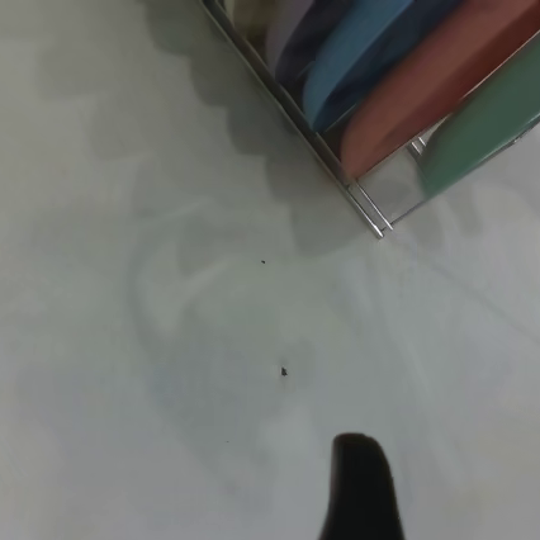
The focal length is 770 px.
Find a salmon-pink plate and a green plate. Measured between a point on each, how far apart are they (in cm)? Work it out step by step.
Salmon-pink plate: at (437, 83), depth ≈ 38.3 cm
Green plate: at (514, 100), depth ≈ 34.5 cm
Offset across the image ≈ 3.1 cm
Depth offset = 38.3 − 34.5 = 3.8 cm
Straight-line distance = √(offset across the image² + depth offset²) = √(3.1² + 3.8²) = 4.9 cm
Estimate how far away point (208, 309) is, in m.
0.422
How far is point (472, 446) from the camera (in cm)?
49.4
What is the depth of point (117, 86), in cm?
44.6
